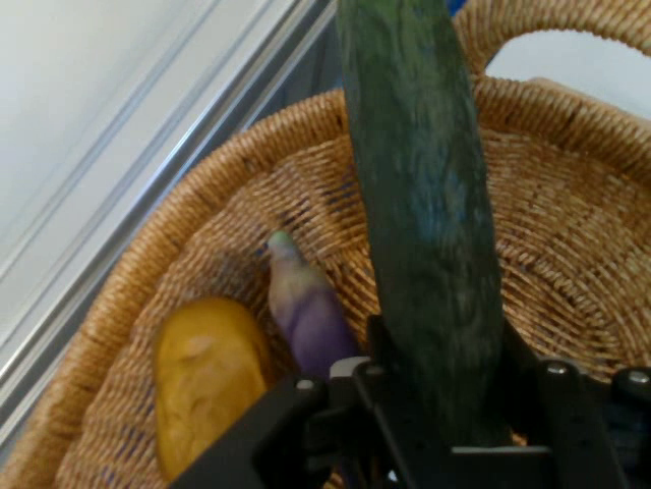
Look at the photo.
Distance from the yellow fruit near (210, 383) to the spot at pixel (52, 22)? Roughly is fine.
roughly 227 mm
Checking: how far is the cucumber near (427, 204) from my camera right now? Roughly is fine.
roughly 139 mm
closer one? the yellow fruit near (210, 383) / the spot at pixel (257, 315)
the yellow fruit near (210, 383)
